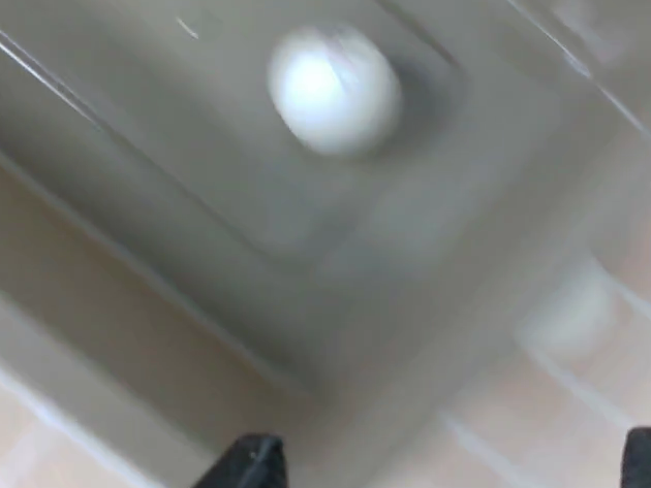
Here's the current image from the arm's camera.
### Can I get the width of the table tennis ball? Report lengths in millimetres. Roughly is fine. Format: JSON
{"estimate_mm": 44}

